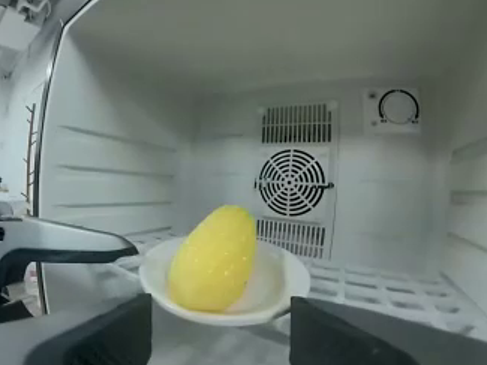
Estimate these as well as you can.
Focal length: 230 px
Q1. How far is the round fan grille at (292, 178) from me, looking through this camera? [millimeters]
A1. 262 millimeters

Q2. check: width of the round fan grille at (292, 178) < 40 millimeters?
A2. no

